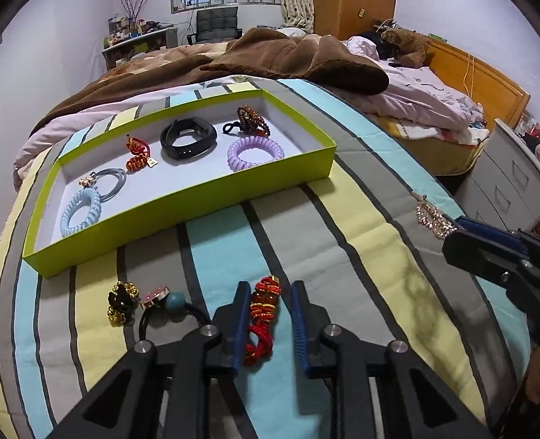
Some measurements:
[request] Please tell me whether the spot at (387, 181) or the spot at (277, 119) is farther from the camera.
[reply] the spot at (277, 119)
[request] How far does the spot at (326, 239) lie from the point of view of this shot? Say it as you would aloud.
[reply] fifteen centimetres
[request] What distance is there between the spot at (277, 119) and the spot at (326, 325)? Say it as you would aloud.
[reply] twenty-three centimetres
[request] Estimate the depth separation of the spot at (122, 157) relative to the spot at (285, 399). Say it as you would aloud.
[reply] twelve centimetres
[request] I wonder if the spot at (236, 193) is further away from the camera than the spot at (326, 325).
[reply] yep
[request] Next, the distance between the spot at (387, 181) and the spot at (285, 399). Say it as you would aloud.
[reply] twenty centimetres
